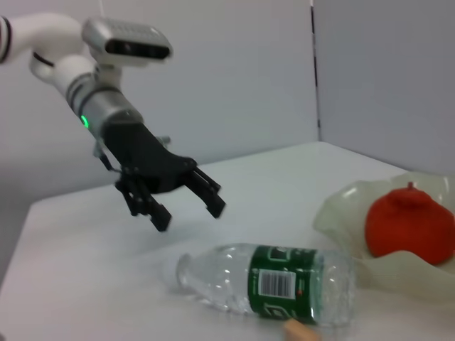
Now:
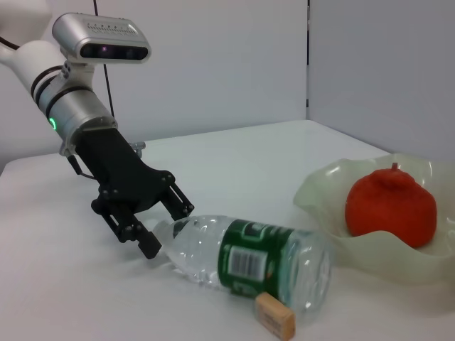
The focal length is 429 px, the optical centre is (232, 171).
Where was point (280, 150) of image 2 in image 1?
[295, 173]
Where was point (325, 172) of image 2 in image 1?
[342, 195]
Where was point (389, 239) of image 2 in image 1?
[411, 259]
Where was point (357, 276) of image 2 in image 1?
[381, 297]
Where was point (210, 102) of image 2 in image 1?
[224, 130]
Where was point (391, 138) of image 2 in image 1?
[405, 156]
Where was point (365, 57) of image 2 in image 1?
[373, 79]
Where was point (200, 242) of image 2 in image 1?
[226, 271]
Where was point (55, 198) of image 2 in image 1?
[81, 233]
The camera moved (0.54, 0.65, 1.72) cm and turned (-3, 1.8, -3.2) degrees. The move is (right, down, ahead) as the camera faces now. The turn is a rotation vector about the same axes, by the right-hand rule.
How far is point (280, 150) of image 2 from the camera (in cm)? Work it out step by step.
Same point in image 1: (295, 173)
Lens distortion: small
With the camera's turn undone = (295, 173) rotated by (3, -1.8, 3.2) degrees = (282, 154)
Parallax in y = 154 - 150 = 4 px, too small to triangulate
Depth by eye ≈ 73.9 cm
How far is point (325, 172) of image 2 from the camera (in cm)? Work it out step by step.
Same point in image 1: (342, 195)
Lens distortion: small
With the camera's turn undone = (342, 195) rotated by (3, -1.8, 3.2) degrees = (327, 178)
Parallax in y = 178 - 172 = 6 px, too small to triangulate
Depth by eye ≈ 48.8 cm
